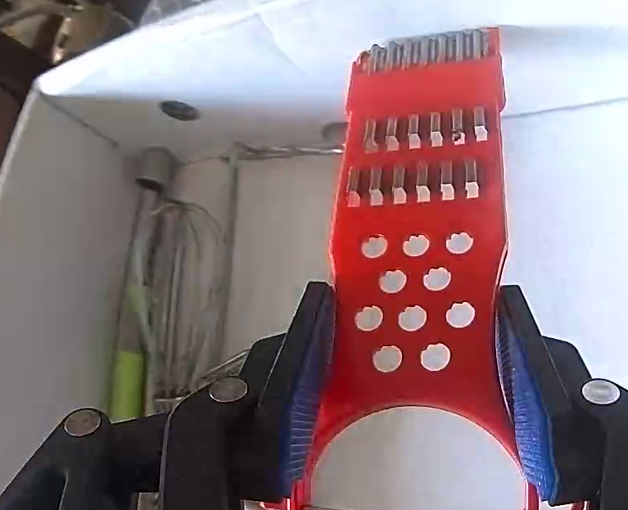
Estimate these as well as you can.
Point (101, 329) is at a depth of 11 inches.
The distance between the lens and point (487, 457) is 7 inches.
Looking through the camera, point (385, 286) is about 5 inches away.
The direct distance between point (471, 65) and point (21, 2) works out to 52 inches.
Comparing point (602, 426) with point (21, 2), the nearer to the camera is point (602, 426).
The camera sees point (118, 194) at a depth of 12 inches.
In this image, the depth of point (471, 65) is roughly 6 inches.
